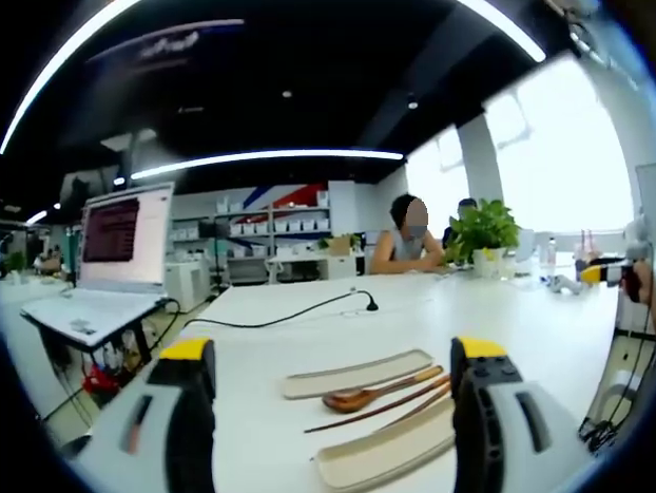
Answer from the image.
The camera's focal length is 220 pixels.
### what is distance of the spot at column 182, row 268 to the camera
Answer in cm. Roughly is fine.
275

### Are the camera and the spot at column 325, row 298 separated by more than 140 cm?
no

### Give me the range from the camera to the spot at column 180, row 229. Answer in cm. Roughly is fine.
456

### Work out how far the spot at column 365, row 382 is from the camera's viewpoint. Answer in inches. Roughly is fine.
11

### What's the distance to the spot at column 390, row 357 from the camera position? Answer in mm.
333

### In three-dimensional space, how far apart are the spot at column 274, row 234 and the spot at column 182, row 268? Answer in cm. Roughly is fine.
255

